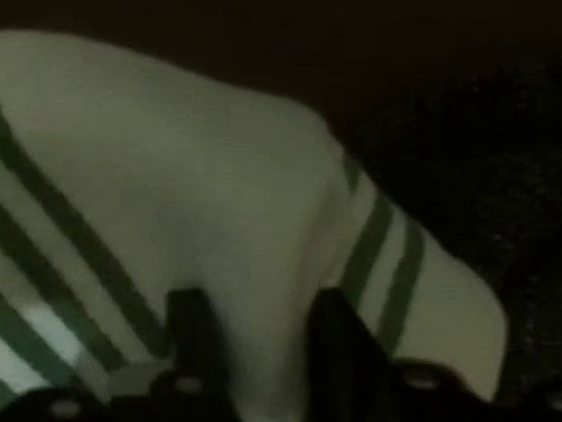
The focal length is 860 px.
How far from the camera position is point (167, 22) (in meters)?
0.319

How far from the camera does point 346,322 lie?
0.515 feet

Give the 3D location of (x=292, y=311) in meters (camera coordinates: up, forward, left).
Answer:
(-0.018, 0.160, -0.002)

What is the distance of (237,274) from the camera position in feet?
0.518

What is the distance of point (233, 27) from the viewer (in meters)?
0.320

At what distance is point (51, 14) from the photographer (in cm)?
31.7

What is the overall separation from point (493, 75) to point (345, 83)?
50 millimetres

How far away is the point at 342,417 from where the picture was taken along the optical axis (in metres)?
0.148

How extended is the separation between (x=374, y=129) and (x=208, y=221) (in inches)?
6.47

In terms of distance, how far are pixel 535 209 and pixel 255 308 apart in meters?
0.132

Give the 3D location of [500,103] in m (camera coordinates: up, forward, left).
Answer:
(0.035, 0.305, -0.070)

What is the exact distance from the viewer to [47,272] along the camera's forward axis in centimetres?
15.8

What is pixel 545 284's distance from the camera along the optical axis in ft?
0.830

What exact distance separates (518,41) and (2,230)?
22.2 cm

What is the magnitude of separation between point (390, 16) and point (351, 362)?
20.4 centimetres

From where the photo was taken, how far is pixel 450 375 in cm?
13.8

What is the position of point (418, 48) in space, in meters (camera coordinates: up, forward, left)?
(0.057, 0.322, -0.047)

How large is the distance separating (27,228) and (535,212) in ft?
0.523
